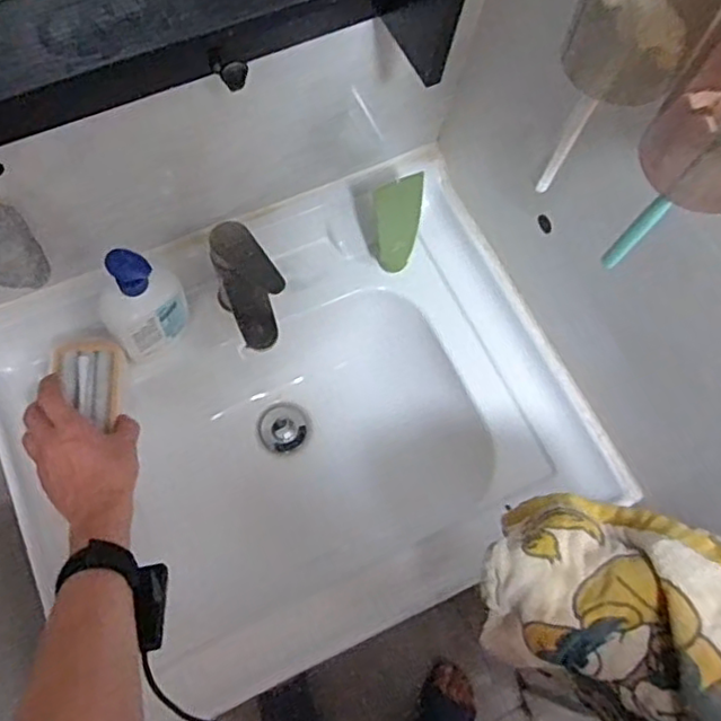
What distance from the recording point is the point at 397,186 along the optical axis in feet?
2.475

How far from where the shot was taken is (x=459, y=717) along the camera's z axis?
140.2 cm

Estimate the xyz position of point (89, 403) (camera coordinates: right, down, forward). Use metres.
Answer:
(-0.287, 0.043, 0.709)

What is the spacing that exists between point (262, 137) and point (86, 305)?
0.935 ft

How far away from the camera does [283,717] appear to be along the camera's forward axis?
1.360 meters

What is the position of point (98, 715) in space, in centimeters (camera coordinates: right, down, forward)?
(-17.0, 22.5, 44.9)

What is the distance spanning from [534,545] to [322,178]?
0.514 metres

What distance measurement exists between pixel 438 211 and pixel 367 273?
119mm

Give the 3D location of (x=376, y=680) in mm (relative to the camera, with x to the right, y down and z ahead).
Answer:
(21, 620, 1424)

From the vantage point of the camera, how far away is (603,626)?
1.639ft

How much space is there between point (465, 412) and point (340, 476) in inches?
7.07

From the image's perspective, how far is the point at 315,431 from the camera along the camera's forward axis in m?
0.917

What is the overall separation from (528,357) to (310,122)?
377 mm

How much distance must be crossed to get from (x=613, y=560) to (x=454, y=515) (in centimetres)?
31.4

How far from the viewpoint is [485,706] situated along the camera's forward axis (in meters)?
1.464

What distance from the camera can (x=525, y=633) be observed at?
1.742ft

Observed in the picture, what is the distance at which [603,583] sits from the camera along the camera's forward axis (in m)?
0.507

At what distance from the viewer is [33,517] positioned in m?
0.707
